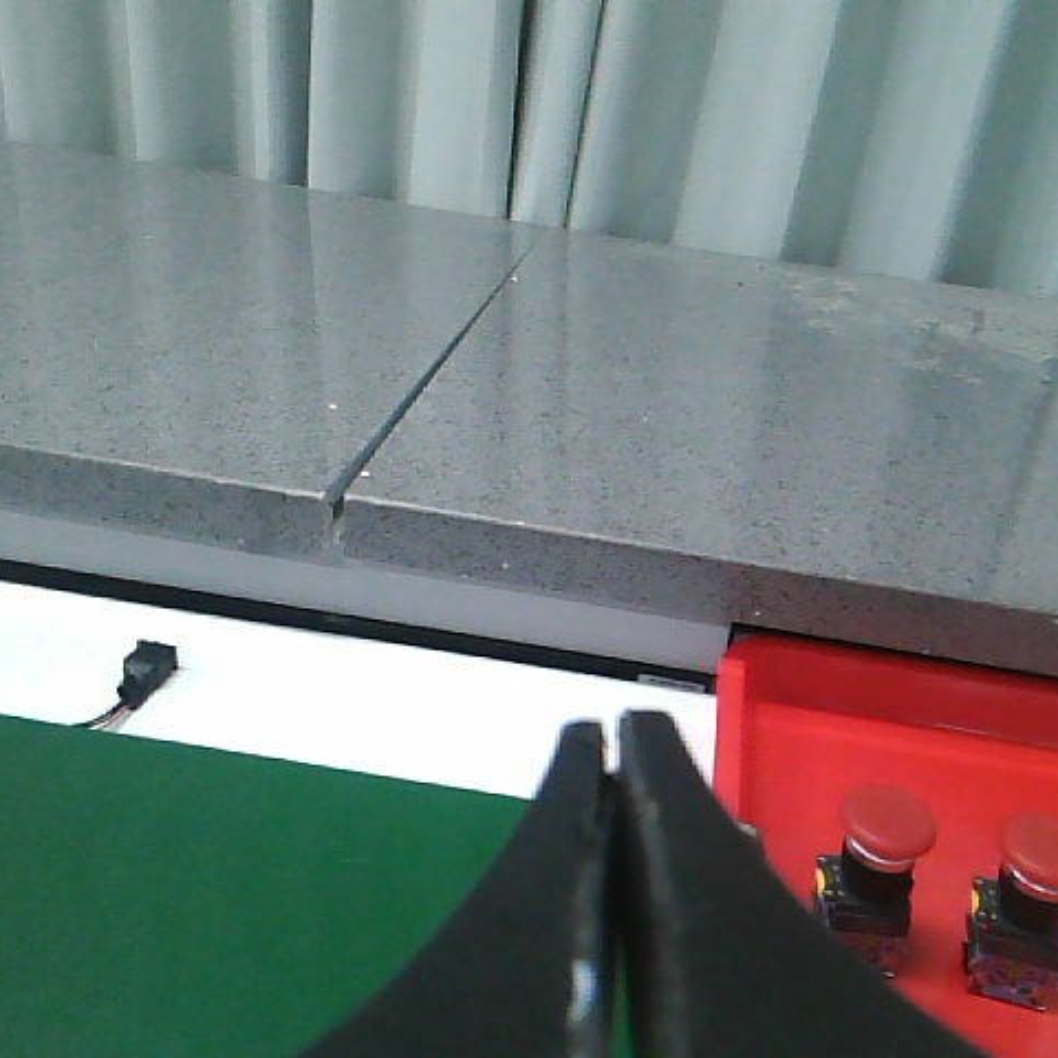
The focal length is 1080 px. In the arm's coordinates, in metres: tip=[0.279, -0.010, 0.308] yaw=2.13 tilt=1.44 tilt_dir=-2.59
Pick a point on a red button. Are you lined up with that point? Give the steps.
Red button: at (887, 821)
Going straight down, the gripper lands: below the image
Gap right in the image ≈ 0.124 m
Gap up in the image ≈ 0.244 m
Image right, in the arm's axes = (cos(yaw), sin(yaw)) = (cos(2.13), sin(2.13)) = (-0.531, 0.848)
Image up, in the arm's axes = (-sin(yaw), cos(yaw)) = (-0.848, -0.531)
Move = gap right * image right + gap up * image up = 0.124 * (-0.531, 0.848) + 0.244 * (-0.848, -0.531) = (-0.273, -0.024) m
New position = tip + move = (0.279, -0.010) + (-0.273, -0.024) = (0.006, -0.034) m
Length of the move = sqrt((-0.273)^2 + (-0.024)^2) = 0.274 m
Lined up (within 0.02 m)? 0.274 >= 0.02, so no
